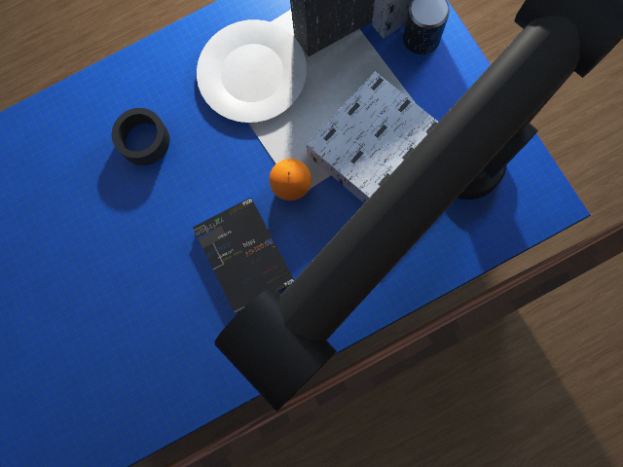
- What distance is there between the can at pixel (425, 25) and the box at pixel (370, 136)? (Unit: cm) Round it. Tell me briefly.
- Somewhere around 22 cm.
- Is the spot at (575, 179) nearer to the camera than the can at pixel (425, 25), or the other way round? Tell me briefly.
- I'd say the can at pixel (425, 25).
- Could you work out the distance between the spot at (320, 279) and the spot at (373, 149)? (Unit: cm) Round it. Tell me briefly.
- Roughly 48 cm in a straight line.
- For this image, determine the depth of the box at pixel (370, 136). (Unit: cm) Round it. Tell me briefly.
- Its depth is about 119 cm.
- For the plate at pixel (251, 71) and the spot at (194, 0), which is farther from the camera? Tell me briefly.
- My answer is the spot at (194, 0).
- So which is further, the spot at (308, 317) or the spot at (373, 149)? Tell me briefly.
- It's the spot at (373, 149).
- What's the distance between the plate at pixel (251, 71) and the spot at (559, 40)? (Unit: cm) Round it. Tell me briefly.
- Looks like 67 cm.
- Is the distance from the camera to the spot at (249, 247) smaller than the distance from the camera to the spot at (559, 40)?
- no
